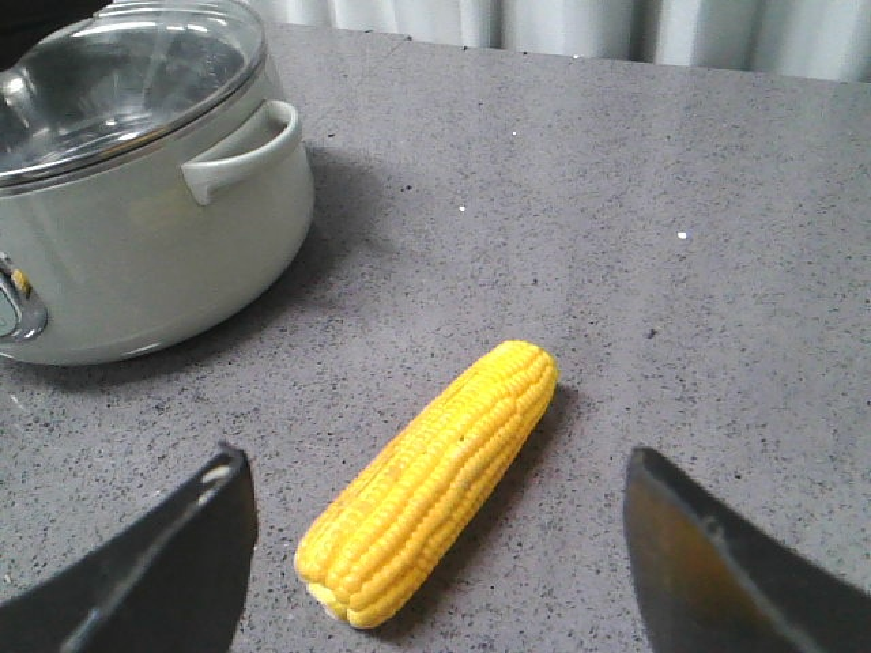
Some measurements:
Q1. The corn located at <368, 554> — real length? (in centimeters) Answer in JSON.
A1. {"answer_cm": 15.2}

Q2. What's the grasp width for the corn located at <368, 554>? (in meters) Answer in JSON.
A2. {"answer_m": 0.047}

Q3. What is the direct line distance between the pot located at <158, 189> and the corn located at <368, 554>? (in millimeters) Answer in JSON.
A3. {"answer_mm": 206}

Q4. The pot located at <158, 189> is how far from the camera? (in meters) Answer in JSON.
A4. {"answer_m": 0.333}

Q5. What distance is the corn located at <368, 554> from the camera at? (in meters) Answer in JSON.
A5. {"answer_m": 0.253}

